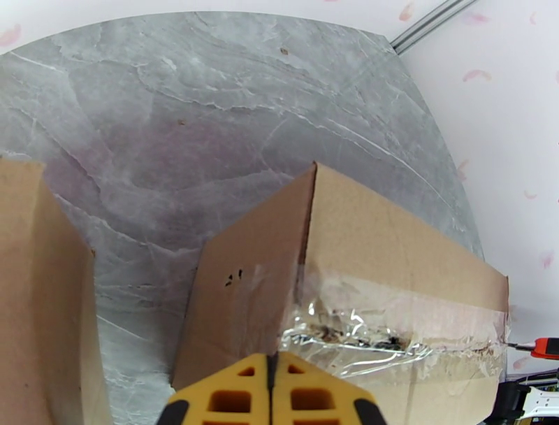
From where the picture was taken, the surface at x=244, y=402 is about 6.9 centimeters away.
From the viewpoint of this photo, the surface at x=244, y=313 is 11.9 centimeters away.
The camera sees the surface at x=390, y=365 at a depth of 10.1 centimeters.
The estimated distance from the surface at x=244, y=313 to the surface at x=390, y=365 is 6.6 centimeters.
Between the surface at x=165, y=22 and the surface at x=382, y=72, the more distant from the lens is the surface at x=382, y=72.
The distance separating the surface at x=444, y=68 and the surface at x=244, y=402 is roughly 74.7 centimeters.
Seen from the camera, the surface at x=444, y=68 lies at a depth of 53.4 centimeters.
